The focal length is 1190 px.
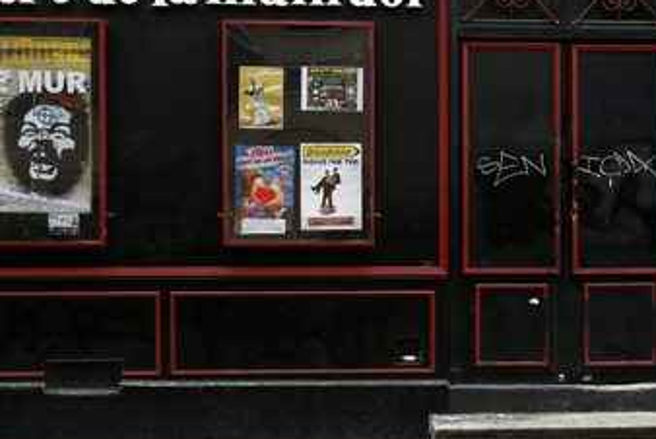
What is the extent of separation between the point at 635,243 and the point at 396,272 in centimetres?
178

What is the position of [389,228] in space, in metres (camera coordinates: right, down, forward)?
(0.44, 0.06, 8.63)

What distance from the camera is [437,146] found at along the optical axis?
8614 millimetres

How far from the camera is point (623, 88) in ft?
28.2

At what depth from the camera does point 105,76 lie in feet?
28.2

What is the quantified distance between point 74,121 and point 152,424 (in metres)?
2.22

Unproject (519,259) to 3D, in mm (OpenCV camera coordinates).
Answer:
(1395, 291, 8640)

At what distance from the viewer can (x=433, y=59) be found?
8603 mm

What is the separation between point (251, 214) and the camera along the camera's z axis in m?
8.62

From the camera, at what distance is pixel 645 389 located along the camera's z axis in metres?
8.60

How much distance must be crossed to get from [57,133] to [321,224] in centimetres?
197

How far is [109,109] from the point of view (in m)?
8.64

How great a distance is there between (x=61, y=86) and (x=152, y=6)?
33.6 inches

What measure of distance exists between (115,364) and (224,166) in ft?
5.29

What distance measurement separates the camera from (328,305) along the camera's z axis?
28.3 feet

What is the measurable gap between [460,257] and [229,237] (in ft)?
5.47

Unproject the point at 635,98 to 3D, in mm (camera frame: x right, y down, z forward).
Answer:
(2248, -889, 8588)

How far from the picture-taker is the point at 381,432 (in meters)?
8.58
